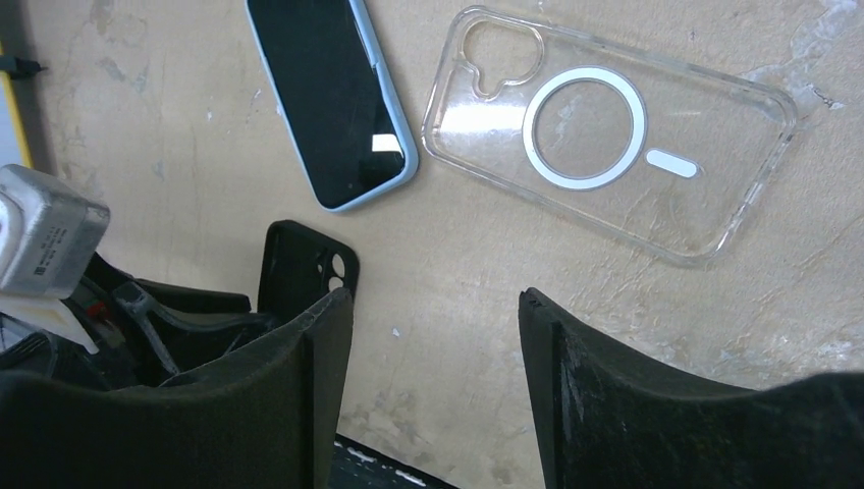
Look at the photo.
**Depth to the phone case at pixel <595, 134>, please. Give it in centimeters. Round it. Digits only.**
20

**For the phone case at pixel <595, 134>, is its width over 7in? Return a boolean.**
false

